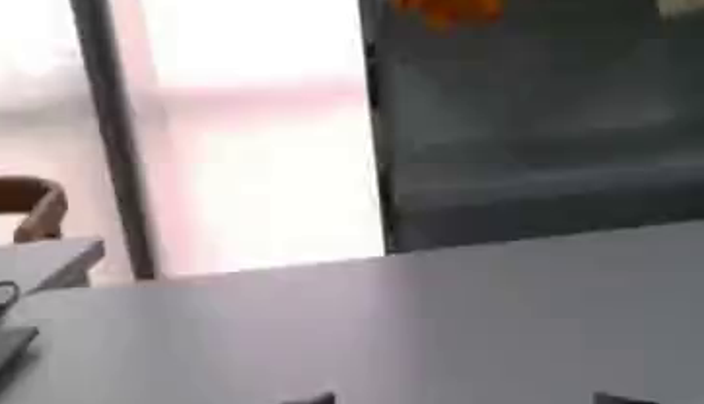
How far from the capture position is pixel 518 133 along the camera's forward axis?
148.7 centimetres

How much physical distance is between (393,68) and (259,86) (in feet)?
1.305

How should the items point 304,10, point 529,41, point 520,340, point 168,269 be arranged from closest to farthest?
point 520,340 → point 529,41 → point 304,10 → point 168,269

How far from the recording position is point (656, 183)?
3.688 ft

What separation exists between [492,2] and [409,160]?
419 mm

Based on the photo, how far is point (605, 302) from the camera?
45.8cm

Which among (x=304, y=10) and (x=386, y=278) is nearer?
(x=386, y=278)

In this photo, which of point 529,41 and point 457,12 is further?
point 529,41

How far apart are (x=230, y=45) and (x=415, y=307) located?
1.327 m

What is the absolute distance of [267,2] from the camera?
64.40 inches

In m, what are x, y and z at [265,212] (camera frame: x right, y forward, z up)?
(-0.226, 1.770, -0.032)

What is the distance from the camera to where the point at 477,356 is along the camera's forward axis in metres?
0.402

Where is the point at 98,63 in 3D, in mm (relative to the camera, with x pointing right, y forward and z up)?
(-629, 1724, 345)

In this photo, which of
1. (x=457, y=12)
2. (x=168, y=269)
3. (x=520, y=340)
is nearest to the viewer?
(x=520, y=340)

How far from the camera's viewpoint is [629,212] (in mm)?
1478

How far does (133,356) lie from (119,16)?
1.419 m

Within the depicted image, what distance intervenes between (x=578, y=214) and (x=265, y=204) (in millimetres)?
818

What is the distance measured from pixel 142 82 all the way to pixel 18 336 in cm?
133.0

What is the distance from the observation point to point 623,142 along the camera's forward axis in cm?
132.4

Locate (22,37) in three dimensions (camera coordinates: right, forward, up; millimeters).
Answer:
(-818, 1745, 408)

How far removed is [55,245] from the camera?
806 mm

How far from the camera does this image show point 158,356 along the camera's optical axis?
18.48 inches
